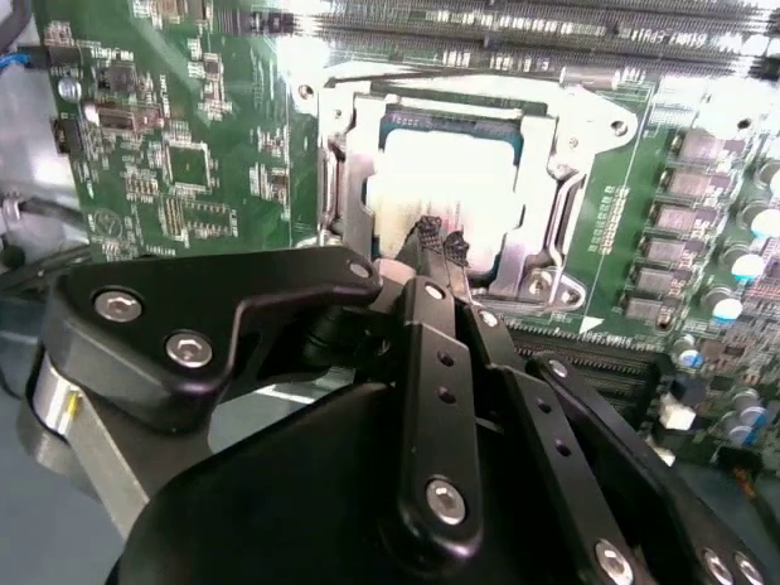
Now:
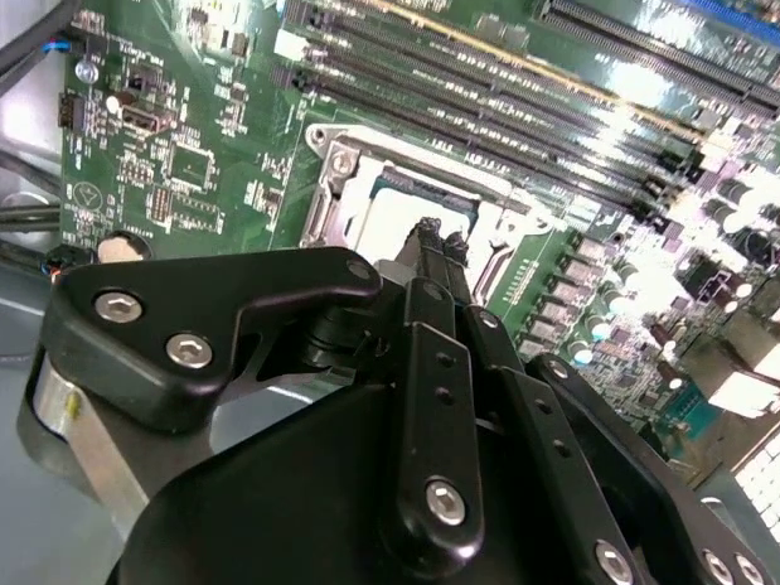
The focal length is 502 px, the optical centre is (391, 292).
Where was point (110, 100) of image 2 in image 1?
[87, 109]
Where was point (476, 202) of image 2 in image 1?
[517, 121]
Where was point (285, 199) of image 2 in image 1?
[292, 179]
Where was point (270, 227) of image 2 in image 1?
[285, 216]
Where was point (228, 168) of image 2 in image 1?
[225, 157]
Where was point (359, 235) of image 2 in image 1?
[379, 198]
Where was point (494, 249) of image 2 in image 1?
[558, 180]
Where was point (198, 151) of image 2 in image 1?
[192, 147]
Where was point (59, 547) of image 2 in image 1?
out of view
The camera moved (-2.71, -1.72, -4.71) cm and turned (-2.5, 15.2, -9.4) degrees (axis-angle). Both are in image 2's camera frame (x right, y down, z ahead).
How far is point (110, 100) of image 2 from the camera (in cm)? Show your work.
Same point in image 1: (87, 109)
Lens distortion: small
Corrected for the turn = (87, 109) rotated by (2.5, -15.2, 9.4) degrees = (-96, -35)
Disparity in x = -96 − 110 = -206 px
Pixels from centre = -96 − 391 = -487 px
Depth = (focal length × move right − pixels from centre × move ahead) / disparity = (502 × (-2.71) − (-487) × (-4.71)) / (-206) = (-1360.42 − 2293.77) / (-206) = -3654.19 / (-206) = 17.7 cm
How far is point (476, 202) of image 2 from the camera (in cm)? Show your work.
Same point in image 1: (517, 121)
Lens distortion: small
Corrected for the turn = (517, 121) rotated by (2.5, -15.2, 9.4) degrees = (410, 115)
Disparity in y = 115 − 202 = -87 px
Pixels from centre = 115 − 292 = -177 px
Depth = (focal length × move down − pixels from centre × move ahead) / disparity = (502 × (-1.72) − (-177) × (-4.71)) / (-87) = (-863.44 − 833.67) / (-87) = -1697.11 / (-87) = 19.5 cm
